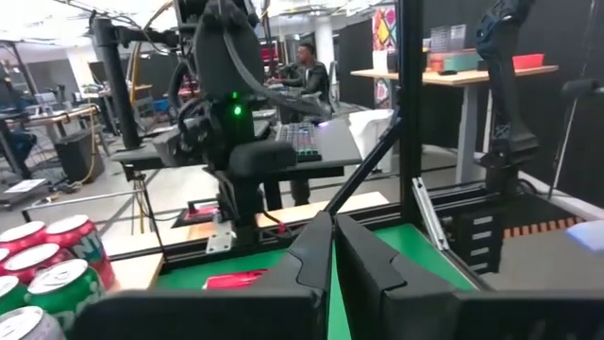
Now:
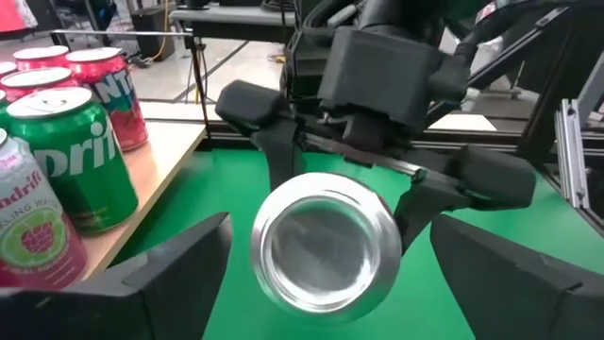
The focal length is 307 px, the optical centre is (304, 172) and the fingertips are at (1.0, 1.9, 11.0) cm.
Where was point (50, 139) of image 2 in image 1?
[62, 303]
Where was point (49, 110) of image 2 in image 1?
[61, 282]
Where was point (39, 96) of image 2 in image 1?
[51, 274]
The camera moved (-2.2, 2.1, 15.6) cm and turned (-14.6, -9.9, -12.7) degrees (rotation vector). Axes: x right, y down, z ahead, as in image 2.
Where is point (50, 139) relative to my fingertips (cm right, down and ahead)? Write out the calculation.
Match in image 1: (62, 303)
Lens distortion: small
Without the rotation = (62, 303) rotated by (14.6, 9.9, 12.7) degrees = (136, 168)
Disparity in x = 136 − 50 = 86 px
Pixels from centre = 136 − 304 = -168 px
Depth = (focal length × move right − pixels from centre × move ahead) ÷ disparity = (307 × (-2.2) − (-168) × 15.6) ÷ 86 = (-675.4 − (-2620.8)) ÷ 86 = 1945.4 ÷ 86 = 22.6 cm
Right of the camera ≈ -19.0 cm
Down from the camera ≈ -2.5 cm
From the fingertips = (right, down, depth) − fingertips = (-19.0, -2.5, 22.6) − (1.0, 1.9, 11.0) = (-20.0, -4.4, 11.6) cm
Between the fingers? no
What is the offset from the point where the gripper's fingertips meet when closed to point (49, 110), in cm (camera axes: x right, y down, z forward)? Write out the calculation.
Match in image 1: (61, 282)
Lens distortion: small
Without the rotation = (61, 282) rotated by (14.6, 9.9, 12.7) degrees = (136, 151)
Disparity in x = 136 − 49 = 87 px
Pixels from centre = 136 − 304 = -168 px
Depth = (focal length × move right − pixels from centre × move ahead) ÷ disparity = (307 × (-2.2) − (-168) × 15.6) ÷ 87 = (-675.4 − (-2620.8)) ÷ 87 = 1945.4 ÷ 87 = 22.4 cm
Right of the camera ≈ -18.9 cm
Down from the camera ≈ -4.6 cm
From the fingertips = (right, down, depth) − fingertips = (-18.9, -4.6, 22.4) − (1.0, 1.9, 11.0) = (-19.9, -6.5, 11.4) cm
Between the fingers? no
